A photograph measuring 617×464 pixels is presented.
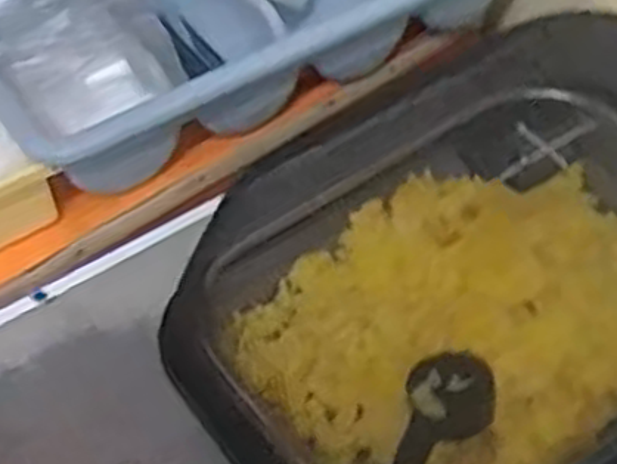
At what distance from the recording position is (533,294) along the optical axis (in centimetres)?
68.2

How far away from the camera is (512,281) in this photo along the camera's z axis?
2.294 feet

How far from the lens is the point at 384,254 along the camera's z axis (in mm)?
703

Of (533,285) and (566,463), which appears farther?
(533,285)

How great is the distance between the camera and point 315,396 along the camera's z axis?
636 millimetres

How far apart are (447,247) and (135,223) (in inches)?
10.30

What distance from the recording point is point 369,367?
65.4 cm

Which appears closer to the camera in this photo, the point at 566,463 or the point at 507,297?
the point at 566,463

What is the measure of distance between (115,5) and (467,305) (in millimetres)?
402

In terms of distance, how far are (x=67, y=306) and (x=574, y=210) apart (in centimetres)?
37.1

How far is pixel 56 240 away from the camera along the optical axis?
0.788 metres

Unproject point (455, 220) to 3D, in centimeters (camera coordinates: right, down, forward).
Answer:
(10.5, -0.8, 70.4)

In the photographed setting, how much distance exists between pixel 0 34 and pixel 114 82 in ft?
0.400

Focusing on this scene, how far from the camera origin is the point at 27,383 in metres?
0.679

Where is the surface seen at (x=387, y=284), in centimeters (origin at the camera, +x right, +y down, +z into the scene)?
(5.7, 3.8, 70.4)

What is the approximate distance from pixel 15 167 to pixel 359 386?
0.293 m

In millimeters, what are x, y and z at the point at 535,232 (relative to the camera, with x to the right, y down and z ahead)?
(162, 1, 702)

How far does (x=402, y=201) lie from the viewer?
0.705 meters

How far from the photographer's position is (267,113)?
0.857 metres
